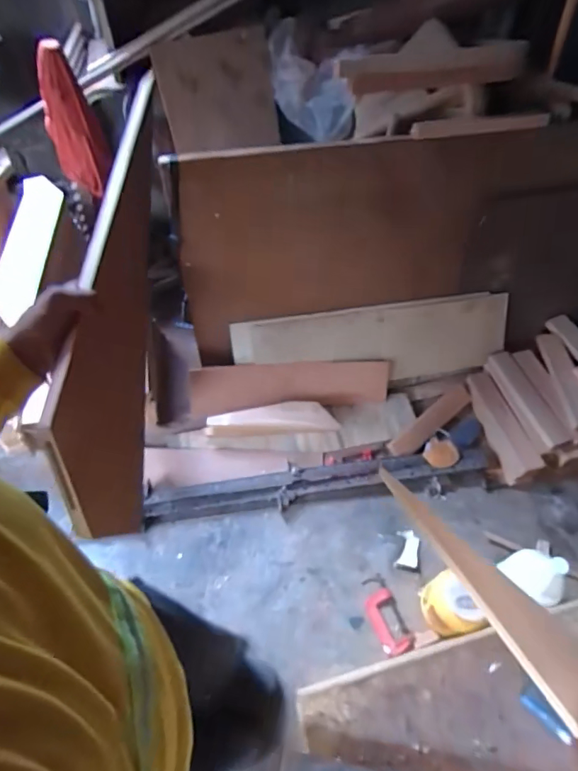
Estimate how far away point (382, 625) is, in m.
1.365
